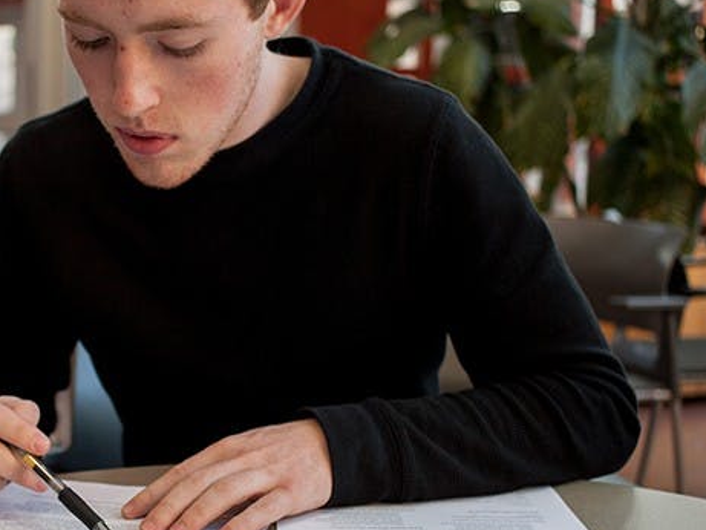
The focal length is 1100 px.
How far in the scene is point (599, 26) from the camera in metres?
3.58

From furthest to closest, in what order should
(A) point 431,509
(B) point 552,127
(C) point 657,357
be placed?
(B) point 552,127 > (C) point 657,357 > (A) point 431,509

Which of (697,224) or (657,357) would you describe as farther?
(697,224)

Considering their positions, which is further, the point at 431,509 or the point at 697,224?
the point at 697,224

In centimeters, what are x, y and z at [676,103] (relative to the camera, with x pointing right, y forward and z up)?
(99, 358, 50)

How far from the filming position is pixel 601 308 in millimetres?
2710

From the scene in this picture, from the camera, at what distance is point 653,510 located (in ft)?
2.92

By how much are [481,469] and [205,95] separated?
40cm

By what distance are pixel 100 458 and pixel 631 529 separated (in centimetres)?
75

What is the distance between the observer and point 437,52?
4.45 metres

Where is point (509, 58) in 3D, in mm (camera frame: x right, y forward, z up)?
(511, 3768, 686)

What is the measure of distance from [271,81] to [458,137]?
22 centimetres

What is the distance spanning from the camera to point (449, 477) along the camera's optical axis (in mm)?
887

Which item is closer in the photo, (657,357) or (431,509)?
(431,509)

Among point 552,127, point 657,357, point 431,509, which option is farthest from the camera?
point 552,127

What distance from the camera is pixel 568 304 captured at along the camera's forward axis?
1.04m

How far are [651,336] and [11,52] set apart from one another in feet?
12.0

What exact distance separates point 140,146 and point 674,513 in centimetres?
54

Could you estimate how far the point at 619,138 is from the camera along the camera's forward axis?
365cm

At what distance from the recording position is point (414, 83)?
116 cm

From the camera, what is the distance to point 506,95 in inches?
146

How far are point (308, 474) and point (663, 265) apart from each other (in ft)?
6.68

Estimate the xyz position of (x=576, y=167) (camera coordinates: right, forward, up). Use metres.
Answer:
(0.87, 4.49, 0.38)
